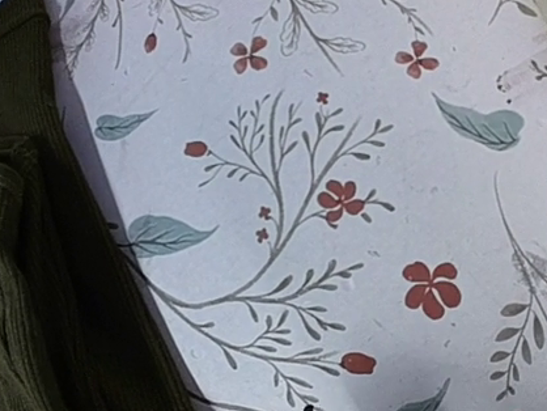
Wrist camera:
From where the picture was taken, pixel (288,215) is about 0.13m away.
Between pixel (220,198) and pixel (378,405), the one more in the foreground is pixel (378,405).
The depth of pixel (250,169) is 0.14m.
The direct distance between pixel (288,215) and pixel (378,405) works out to 0.06m.
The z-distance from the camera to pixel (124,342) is 0.13m.
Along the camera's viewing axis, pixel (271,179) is 0.13m out.
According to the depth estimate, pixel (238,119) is 0.14m from the camera.
